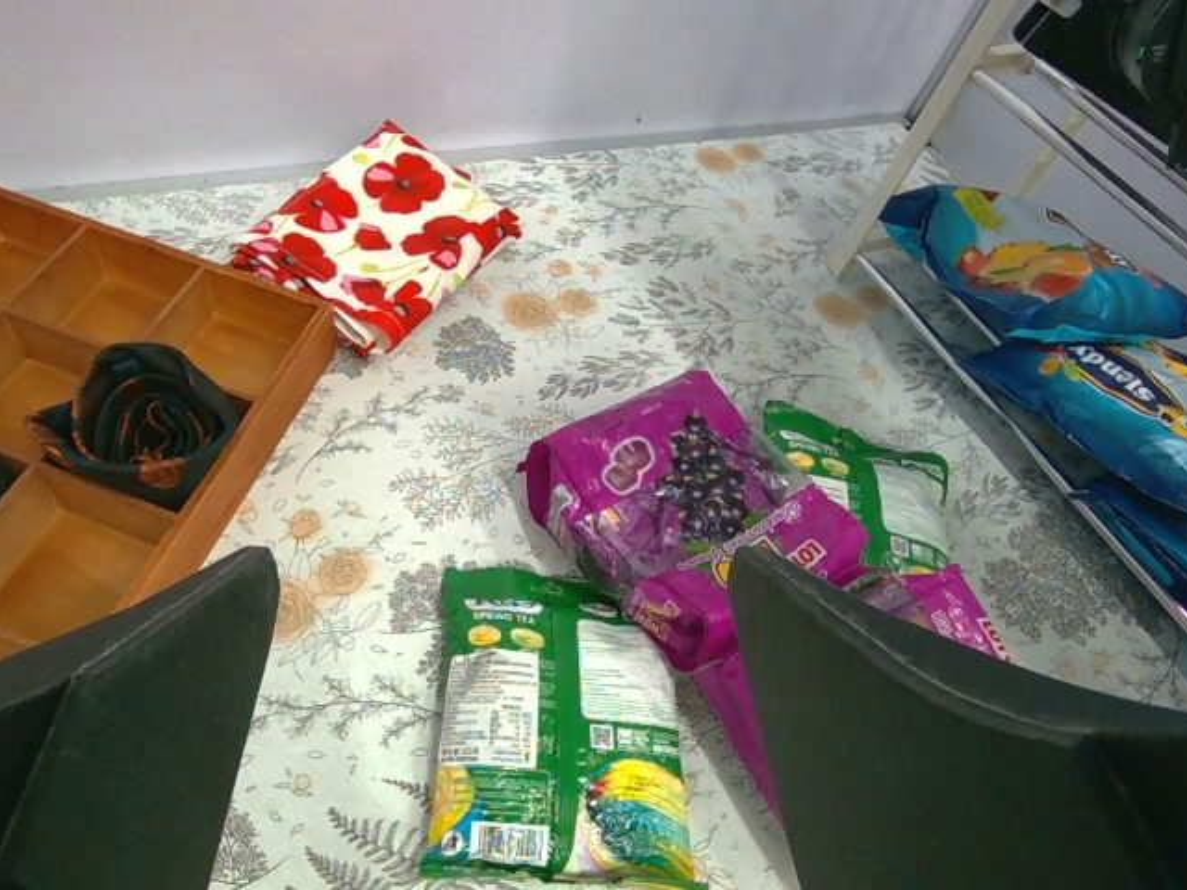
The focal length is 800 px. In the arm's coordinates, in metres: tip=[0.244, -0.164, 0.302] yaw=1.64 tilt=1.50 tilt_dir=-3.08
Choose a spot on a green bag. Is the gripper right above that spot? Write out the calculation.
Green bag: pixel (557, 779)
Where the gripper would land: (415, 844)
Offset right in the picture ≈ 0.064 m
Offset up in the picture ≈ 0.026 m
Picture right, in the arm's axes = (cos(yaw), sin(yaw)) = (cos(1.64), sin(1.64)) = (-0.069, 0.998)
Picture up, in the arm's axes = (-sin(yaw), cos(yaw)) = (-0.998, -0.069)
Move = offset right · picture right + offset up · picture up = 0.064 · (-0.069, 0.998) + 0.026 · (-0.998, -0.069) = (-0.030, 0.062) m
Target = tip + move = (0.244, -0.164) + (-0.030, 0.062) = (0.214, -0.102) m
Length of the move = √((-0.030)² + 0.062²) = 0.069 m
Lined up (within 0.02 m)? 0.069 ≥ 0.02, so no
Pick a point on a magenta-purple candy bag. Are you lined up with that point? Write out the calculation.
Magenta-purple candy bag: pixel (664, 490)
Where the gripper would land: (415, 844)
Offset right in the picture ≈ 0.124 m
Offset up in the picture ≈ 0.179 m
Picture right, in the arm's axes = (cos(yaw), sin(yaw)) = (cos(1.64), sin(1.64)) = (-0.069, 0.998)
Picture up, in the arm's axes = (-sin(yaw), cos(yaw)) = (-0.998, -0.069)
Move = offset right · picture right + offset up · picture up = 0.124 · (-0.069, 0.998) + 0.179 · (-0.998, -0.069) = (-0.187, 0.111) m
Target = tip + move = (0.244, -0.164) + (-0.187, 0.111) = (0.057, -0.053) m
Length of the move = √((-0.187)² + 0.111²) = 0.217 m
Lined up (within 0.02 m)? 0.217 ≥ 0.02, so no
